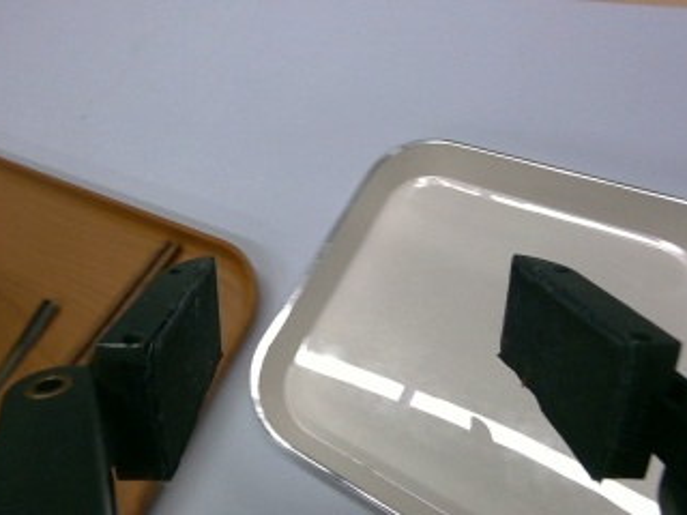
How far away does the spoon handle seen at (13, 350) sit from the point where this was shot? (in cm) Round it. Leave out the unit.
22
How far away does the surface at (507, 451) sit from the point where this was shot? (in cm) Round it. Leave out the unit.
17
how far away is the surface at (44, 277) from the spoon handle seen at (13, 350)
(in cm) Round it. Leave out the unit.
4
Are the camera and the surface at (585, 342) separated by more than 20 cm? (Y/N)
N
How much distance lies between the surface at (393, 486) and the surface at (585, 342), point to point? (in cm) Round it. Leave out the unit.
11
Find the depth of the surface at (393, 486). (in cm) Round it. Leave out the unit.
17
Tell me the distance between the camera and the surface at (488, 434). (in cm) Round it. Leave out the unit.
17
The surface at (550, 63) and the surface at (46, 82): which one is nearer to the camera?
surface at (550, 63)
